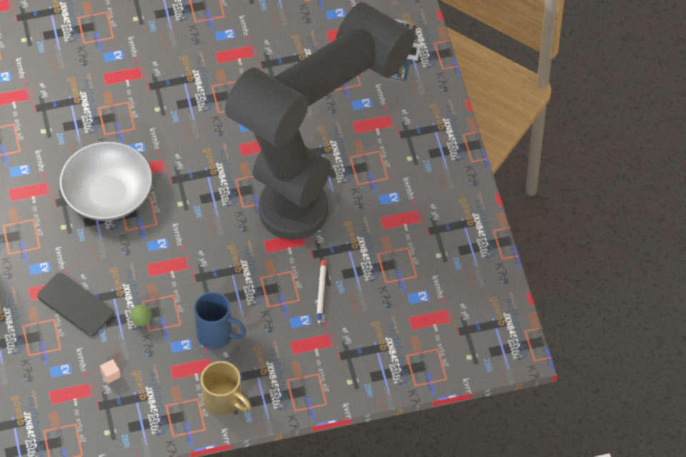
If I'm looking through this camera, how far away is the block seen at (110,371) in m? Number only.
5.1
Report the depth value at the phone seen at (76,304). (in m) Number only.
5.3
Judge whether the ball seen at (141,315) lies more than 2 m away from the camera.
Yep
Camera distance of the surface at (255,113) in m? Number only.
4.9
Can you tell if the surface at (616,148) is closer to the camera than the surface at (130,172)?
Nope
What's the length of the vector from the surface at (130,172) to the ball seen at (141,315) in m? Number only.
0.4
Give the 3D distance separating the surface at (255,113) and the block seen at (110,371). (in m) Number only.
0.6
